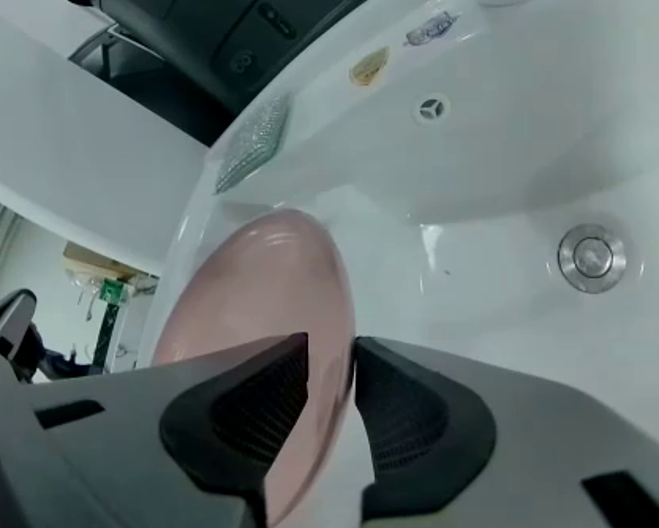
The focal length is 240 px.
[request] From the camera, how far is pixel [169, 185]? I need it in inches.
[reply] 12.8 in or so.
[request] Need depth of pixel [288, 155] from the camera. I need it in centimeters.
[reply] That's 18.8 cm.
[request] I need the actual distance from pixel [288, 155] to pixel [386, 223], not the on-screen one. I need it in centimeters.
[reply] Estimated: 11.1 cm.
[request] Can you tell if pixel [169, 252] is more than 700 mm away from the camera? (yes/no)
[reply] No
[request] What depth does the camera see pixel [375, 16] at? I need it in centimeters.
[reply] Maybe 12.9 cm.
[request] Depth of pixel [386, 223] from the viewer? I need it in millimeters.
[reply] Around 223 mm.
